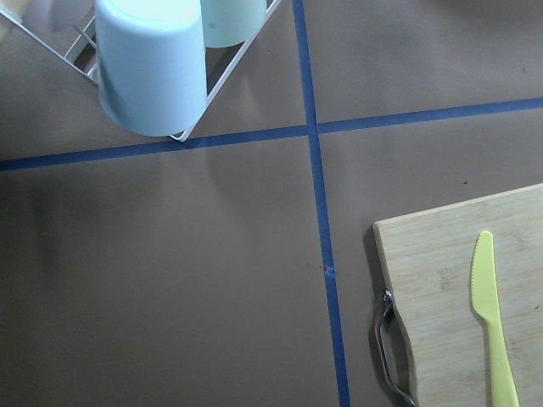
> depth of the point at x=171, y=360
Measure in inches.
Roughly 14.3 in.
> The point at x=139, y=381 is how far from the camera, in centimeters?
Roughly 36.3 cm.
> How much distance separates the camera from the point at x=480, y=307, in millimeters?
Approximately 351 mm.
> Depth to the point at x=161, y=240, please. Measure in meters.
0.367 m.
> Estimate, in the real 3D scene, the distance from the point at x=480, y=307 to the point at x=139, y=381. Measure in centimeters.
That's roughly 31.7 cm.
